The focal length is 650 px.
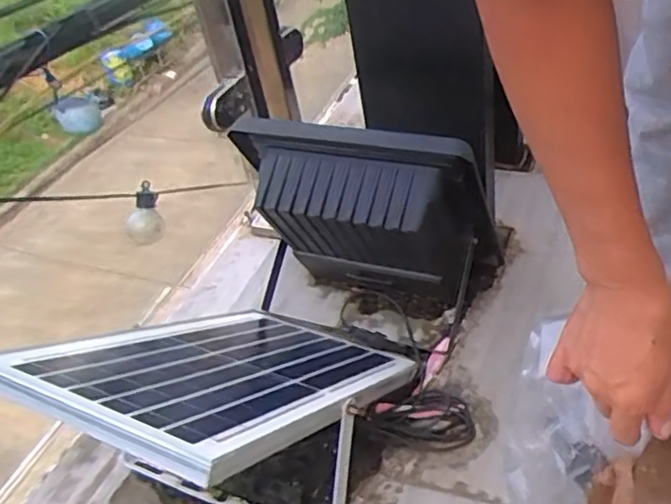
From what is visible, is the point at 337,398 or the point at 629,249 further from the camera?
the point at 337,398

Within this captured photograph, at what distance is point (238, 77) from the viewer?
2.581 ft

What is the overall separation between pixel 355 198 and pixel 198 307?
11.37 inches

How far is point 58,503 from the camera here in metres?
0.69

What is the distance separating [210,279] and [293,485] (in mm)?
335

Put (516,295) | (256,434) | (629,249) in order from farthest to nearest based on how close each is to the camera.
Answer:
(516,295), (256,434), (629,249)

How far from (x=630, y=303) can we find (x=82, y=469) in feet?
1.90

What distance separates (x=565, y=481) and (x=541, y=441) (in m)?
0.04

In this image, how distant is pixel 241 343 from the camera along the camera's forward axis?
2.298 ft

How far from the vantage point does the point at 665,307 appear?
36.0cm

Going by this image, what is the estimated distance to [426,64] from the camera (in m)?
0.70

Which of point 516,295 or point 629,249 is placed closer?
point 629,249

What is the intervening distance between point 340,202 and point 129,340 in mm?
236

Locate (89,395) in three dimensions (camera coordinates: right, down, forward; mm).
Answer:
(-171, 101, 495)

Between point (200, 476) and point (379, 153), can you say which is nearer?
point (200, 476)

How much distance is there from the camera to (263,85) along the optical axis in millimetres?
798

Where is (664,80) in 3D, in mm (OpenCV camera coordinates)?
(230, -120, 425)

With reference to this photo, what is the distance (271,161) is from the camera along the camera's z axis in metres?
0.73

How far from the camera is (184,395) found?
0.53 metres

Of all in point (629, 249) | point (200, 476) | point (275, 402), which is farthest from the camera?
point (275, 402)

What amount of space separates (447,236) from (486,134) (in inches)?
5.72

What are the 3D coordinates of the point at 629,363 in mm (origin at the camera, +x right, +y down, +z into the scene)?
(174, 66, 369)

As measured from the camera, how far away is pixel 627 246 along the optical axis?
359 millimetres
